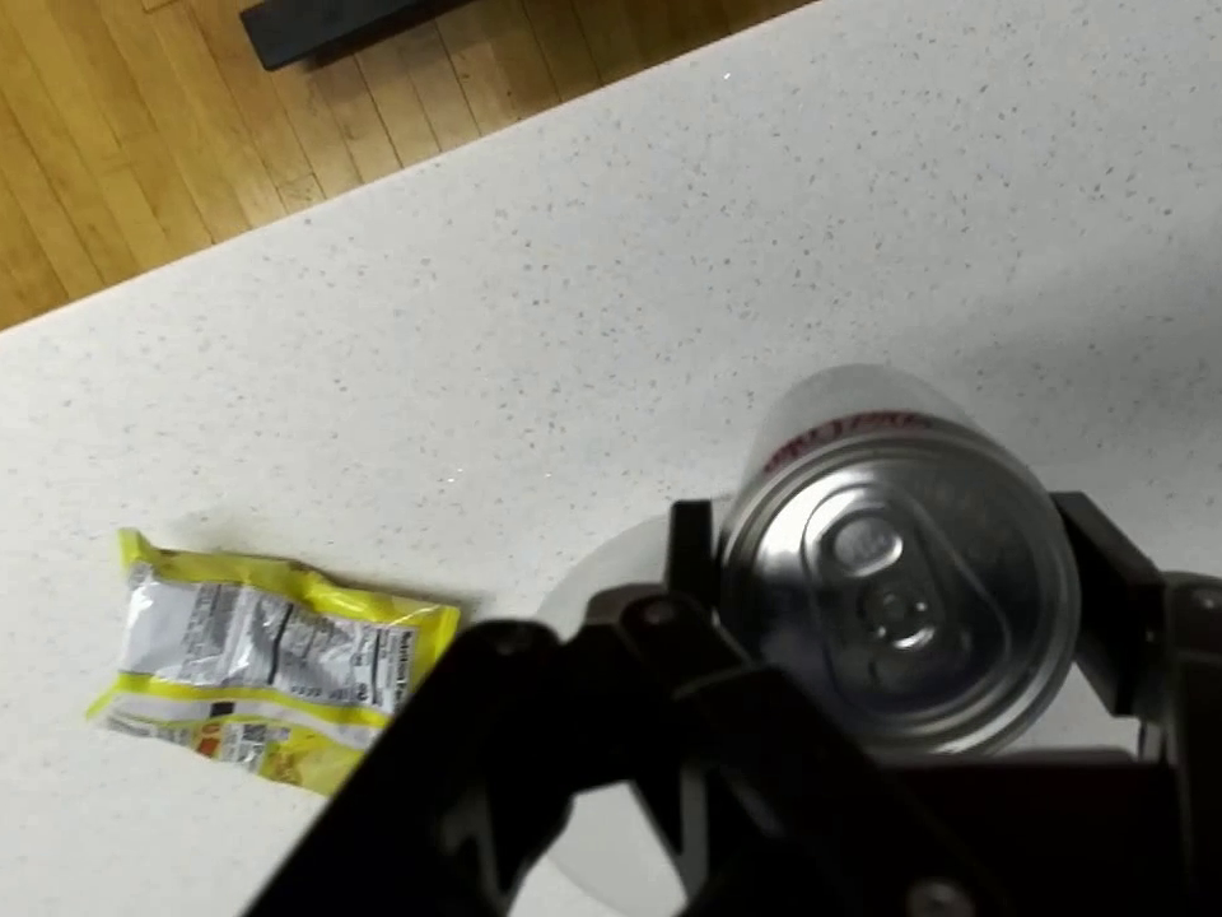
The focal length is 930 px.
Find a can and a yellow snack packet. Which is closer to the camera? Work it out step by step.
Can: pixel (900, 577), depth ~ 14.8 cm
Yellow snack packet: pixel (273, 664), depth ~ 42.0 cm
Compare the depths: 14.8 < 42.0
Closer: can
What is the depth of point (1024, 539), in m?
0.15
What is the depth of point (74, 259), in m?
1.35
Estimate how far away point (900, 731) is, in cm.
14.9
